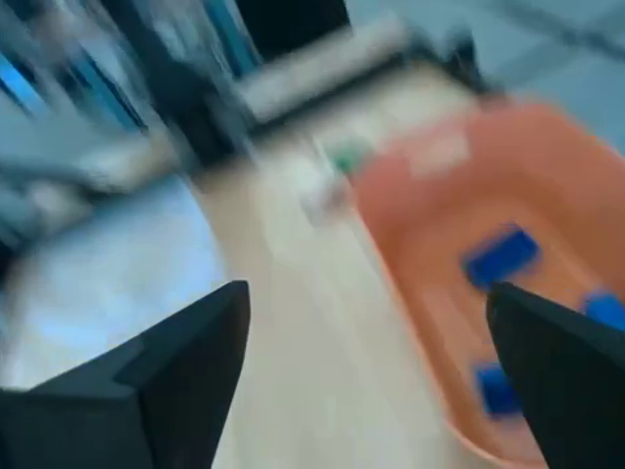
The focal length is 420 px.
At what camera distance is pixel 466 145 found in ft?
1.213

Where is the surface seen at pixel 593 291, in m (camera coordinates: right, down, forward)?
(0.231, 0.047, 0.331)

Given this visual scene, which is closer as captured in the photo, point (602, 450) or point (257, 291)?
point (602, 450)

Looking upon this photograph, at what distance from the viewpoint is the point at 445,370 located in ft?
1.103

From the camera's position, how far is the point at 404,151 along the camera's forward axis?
0.364m

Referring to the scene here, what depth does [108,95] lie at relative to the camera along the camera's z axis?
1.715 m

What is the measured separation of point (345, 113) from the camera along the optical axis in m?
0.622

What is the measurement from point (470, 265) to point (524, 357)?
30.1cm

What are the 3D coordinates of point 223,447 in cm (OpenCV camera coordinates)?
(-7.6, 18.3, 36.3)

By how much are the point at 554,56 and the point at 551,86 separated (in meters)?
0.233

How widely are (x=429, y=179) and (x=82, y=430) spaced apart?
0.370 meters

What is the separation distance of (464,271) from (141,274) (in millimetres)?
390

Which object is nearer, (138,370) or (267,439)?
(138,370)

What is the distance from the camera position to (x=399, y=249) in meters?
0.409

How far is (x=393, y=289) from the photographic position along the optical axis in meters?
0.316

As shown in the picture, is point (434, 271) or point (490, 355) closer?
point (490, 355)

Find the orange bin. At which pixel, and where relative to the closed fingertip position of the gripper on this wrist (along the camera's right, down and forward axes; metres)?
(570, 170), offset (0.192, -0.070, 0.217)

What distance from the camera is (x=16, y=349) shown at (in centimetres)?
53.5
